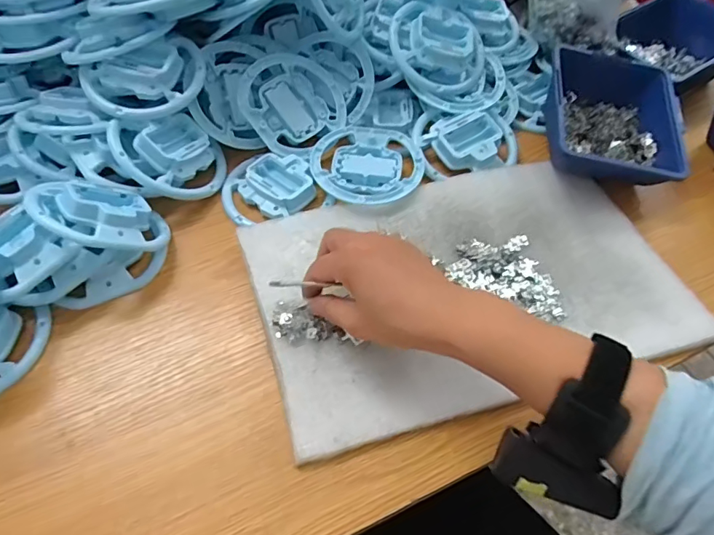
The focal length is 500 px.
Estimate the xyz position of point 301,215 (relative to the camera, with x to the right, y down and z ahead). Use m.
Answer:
(-0.049, -0.046, 0.441)

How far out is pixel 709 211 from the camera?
48.0 cm

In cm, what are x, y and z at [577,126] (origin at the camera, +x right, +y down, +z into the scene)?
(21.5, -13.8, 48.8)

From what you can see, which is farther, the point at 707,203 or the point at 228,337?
the point at 707,203

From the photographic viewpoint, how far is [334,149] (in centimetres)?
48.2

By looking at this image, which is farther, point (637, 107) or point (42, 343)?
point (637, 107)

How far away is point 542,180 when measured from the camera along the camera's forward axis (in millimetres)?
471

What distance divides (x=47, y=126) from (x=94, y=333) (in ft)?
0.614

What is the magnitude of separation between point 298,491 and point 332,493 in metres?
0.022

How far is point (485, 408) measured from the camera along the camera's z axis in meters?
0.345

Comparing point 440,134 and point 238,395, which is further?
point 440,134

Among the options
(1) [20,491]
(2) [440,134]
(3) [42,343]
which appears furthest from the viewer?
(2) [440,134]

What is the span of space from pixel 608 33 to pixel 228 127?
1.331 ft

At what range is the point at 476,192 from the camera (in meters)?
0.460

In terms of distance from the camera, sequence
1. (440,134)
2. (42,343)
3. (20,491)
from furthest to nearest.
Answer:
(440,134) > (42,343) > (20,491)

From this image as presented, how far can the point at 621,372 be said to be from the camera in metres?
0.268

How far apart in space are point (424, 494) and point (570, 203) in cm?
29.0

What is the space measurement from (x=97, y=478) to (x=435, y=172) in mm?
366

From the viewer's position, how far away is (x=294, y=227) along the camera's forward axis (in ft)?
1.425

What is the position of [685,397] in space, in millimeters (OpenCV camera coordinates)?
(166, 66, 253)

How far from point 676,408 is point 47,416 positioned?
0.383m

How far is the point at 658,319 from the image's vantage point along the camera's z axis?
394mm

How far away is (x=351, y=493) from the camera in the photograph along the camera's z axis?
1.052 feet
